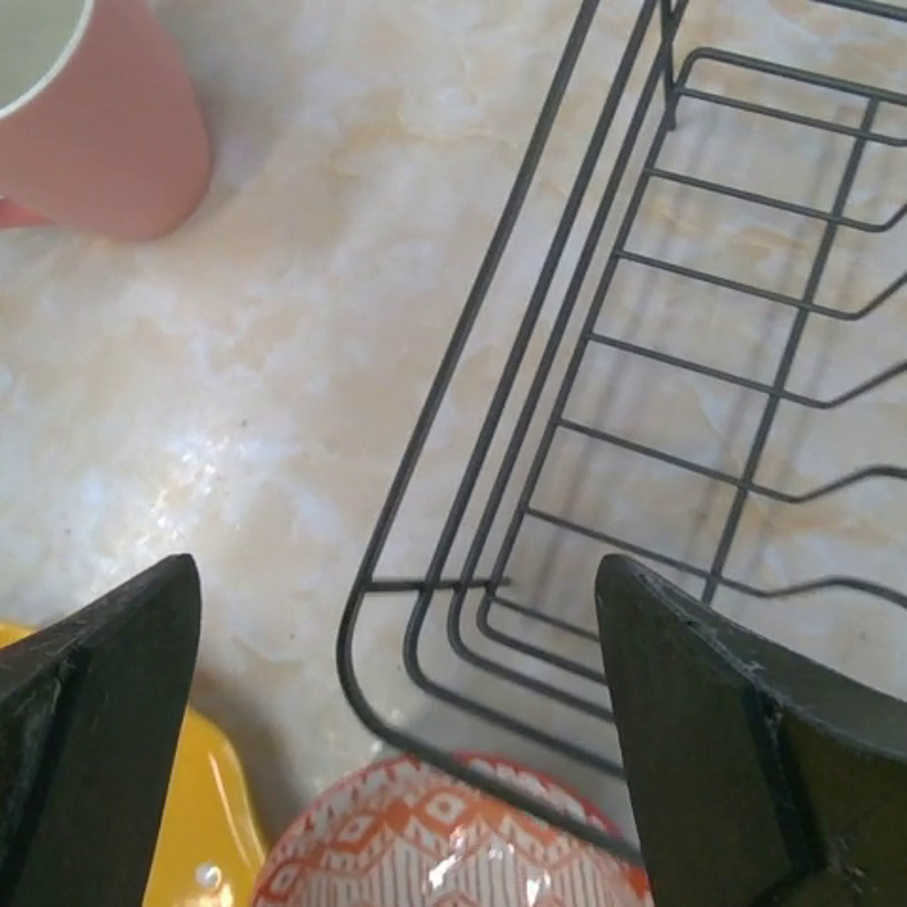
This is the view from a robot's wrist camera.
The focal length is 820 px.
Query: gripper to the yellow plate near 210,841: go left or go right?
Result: The answer is left.
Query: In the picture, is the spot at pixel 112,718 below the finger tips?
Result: Yes.
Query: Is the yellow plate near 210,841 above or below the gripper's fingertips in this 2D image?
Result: In the 2D image, the yellow plate near 210,841 is below the gripper's fingertips.
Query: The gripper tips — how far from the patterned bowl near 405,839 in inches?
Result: Distance is 5.8 inches.
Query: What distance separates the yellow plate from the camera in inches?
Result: 10.7 inches from the camera.
